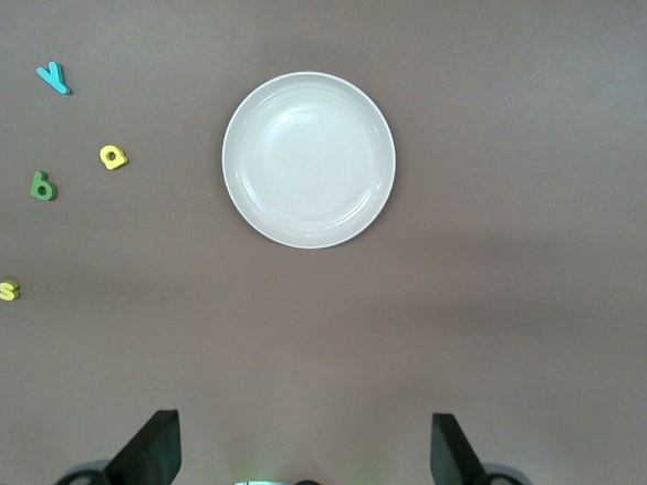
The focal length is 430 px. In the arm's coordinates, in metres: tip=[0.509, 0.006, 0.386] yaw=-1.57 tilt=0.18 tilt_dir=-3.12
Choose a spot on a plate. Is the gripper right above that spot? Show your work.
Plate: pixel (309, 159)
Spot straight below the gripper: (324, 225)
Gap right in the picture: about -0.016 m
Gap up in the picture: about 0.079 m
Picture right, in the arm's axes = (cos(yaw), sin(yaw)) = (cos(-1.57), sin(-1.57)) = (0.001, -1.000)
Picture up, in the arm's axes = (-sin(yaw), cos(yaw)) = (1.000, 0.001)
Move = gap right * picture right + gap up * picture up = -0.016 * (0.001, -1.000) + 0.079 * (1.000, 0.001) = (0.079, 0.016) m
Goal = tip + move = (0.509, 0.006) + (0.079, 0.016) = (0.588, 0.022) m
Length of the move = sqrt(0.079^2 + 0.016^2) = 0.081 m
Lined up (within 0.02 m)? 0.081 >= 0.02, so no
